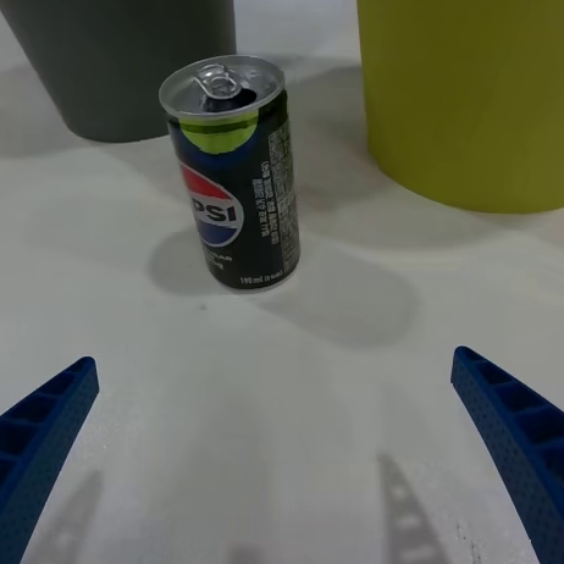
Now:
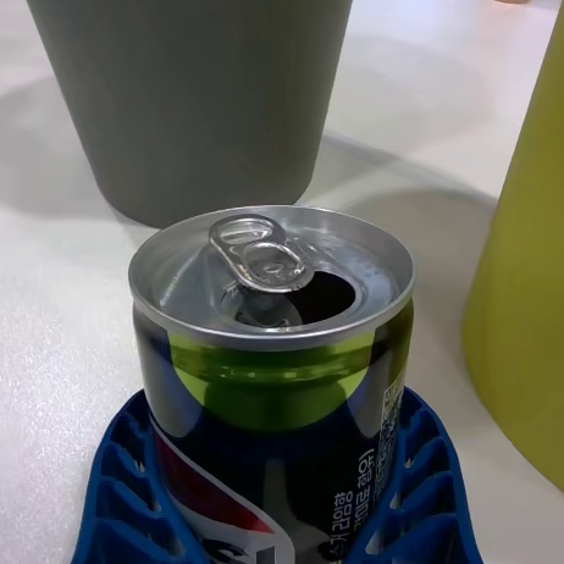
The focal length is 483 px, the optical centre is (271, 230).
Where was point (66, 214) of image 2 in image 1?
[51, 150]
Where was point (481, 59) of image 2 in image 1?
out of view
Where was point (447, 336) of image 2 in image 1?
[356, 147]
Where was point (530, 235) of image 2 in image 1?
[368, 25]
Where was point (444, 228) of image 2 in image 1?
[345, 90]
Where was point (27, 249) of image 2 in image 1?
[29, 176]
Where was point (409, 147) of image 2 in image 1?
[309, 48]
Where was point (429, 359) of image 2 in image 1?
[346, 162]
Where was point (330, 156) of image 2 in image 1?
hidden
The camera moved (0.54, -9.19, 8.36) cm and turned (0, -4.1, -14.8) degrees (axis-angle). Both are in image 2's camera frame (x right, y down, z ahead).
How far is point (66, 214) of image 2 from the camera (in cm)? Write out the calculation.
Match in image 1: (51, 150)
Lens distortion: small
Without the rotation = (51, 150) rotated by (0, 4.1, 14.8) degrees = (118, 104)
Parallax in y = 104 − 214 = -110 px
Pixels from centre = 104 − 230 = -126 px
Depth = (focal length × move down − pixels from centre × move ahead) ÷ parallax = (483 × (-9.19) − (-126) × 8.36) ÷ (-110) = (-4438.77 − (-1053.36)) ÷ (-110) = -3385.41 ÷ (-110) = 30.8 cm
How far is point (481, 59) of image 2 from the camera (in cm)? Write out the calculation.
Match in image 1: out of view, so can't triangulate
Depth by eye ≈ 51.3 cm
